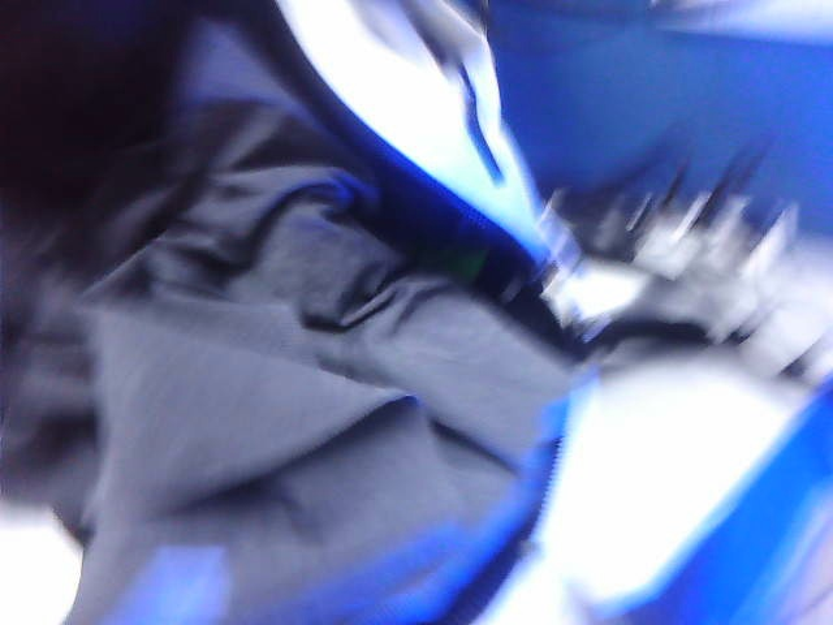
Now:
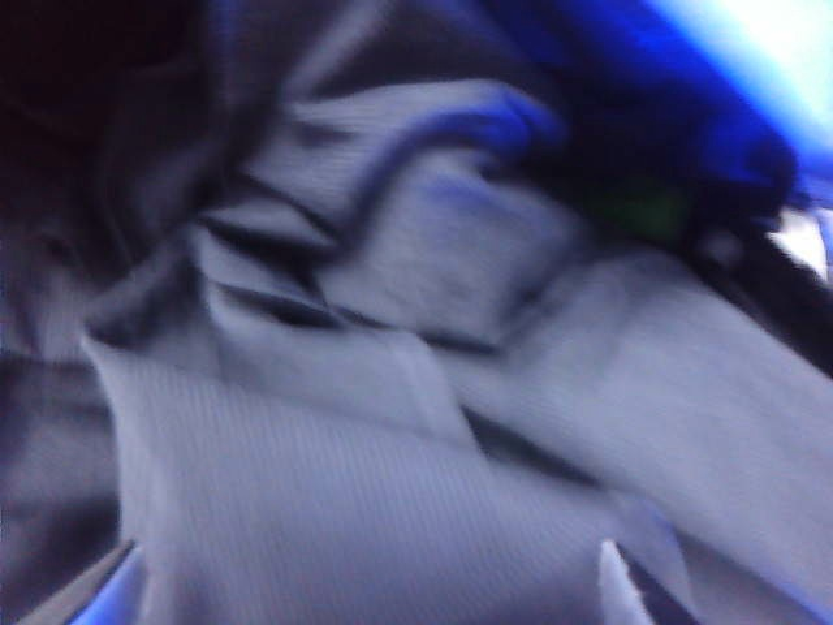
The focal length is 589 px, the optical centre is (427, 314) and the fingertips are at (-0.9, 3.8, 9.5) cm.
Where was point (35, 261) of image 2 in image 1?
[33, 269]
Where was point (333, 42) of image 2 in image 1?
[244, 141]
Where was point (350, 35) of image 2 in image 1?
[255, 137]
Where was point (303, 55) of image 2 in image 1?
[225, 147]
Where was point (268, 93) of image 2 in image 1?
[202, 168]
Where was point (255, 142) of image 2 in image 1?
[192, 198]
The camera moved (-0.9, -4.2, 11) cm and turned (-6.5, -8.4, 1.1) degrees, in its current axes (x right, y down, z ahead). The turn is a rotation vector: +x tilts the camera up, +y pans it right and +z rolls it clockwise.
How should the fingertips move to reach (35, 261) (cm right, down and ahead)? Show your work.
Match in image 1: (33, 269)
Lens distortion: small
Corrected for the turn = (33, 269) rotated by (6.5, 8.4, -1.1) degrees = (142, 214)
Disparity in x = 142 - 35 = 107 px
Pixels from centre = 142 - 427 = -285 px
Depth = (focal length * move right - pixels from centre * move ahead) / disparity = (589 * (-0.9) - (-285) * 11) / 107 = (-530.1 - (-3135)) / 107 = 2604.9 / 107 = 24.3 cm
Right of the camera = (x - centre x) * depth / focal length = (35 - 427) * 24.3 / 589 = -16.2 cm
Down from the camera = (y - centre y) * depth / focal length = (261 - 314) * 24.3 / 589 = -2.2 cm
Offset = (right, down, depth) - fingertips = (-16.2, -2.2, 24.3) - (-0.9, 3.8, 9.5) = (-15.3, -6.0, 14.8) cm
Between the fingers? no
